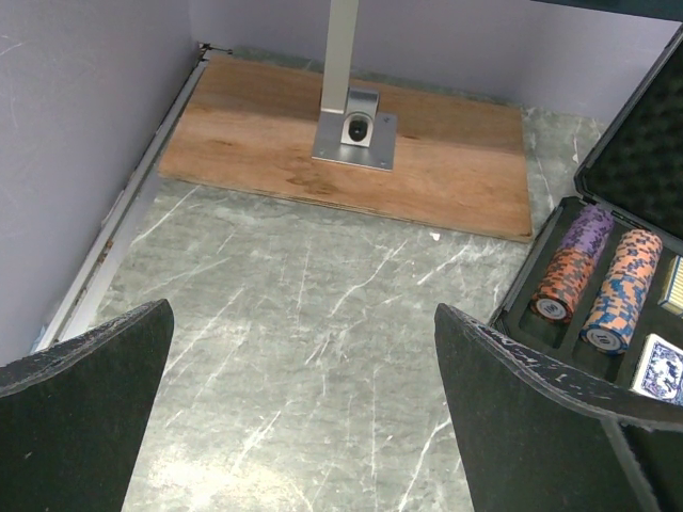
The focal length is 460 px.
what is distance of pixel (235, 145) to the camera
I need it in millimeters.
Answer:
The camera is 556 mm from pixel (235, 145).
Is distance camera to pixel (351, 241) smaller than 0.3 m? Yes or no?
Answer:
No
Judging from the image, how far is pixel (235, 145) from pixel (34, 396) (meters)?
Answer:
Best guess: 0.511 m.
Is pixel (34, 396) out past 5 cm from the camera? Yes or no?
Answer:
Yes
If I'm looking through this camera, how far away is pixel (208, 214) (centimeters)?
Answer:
51.4 cm from the camera.
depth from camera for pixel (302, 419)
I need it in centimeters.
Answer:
Roughly 41.0 cm from the viewpoint.
